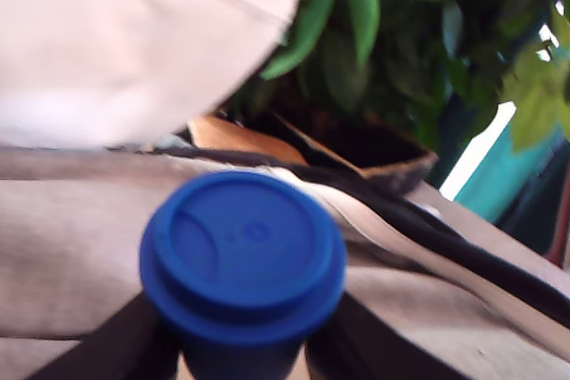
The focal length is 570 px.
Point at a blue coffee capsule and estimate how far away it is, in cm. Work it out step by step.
Location: (243, 267)
Opposite edges: (151, 218), (313, 332)
Span in the image = √((313 - 151)² + (332 - 218)²) = 198 px
Actual span ≈ 3.1 cm
Depth = focal length × actual span / span in the image = 570 × 3.1 / 198 = 8.9 cm
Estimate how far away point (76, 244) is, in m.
0.261
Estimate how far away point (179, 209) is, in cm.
9.6
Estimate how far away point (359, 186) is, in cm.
38.4
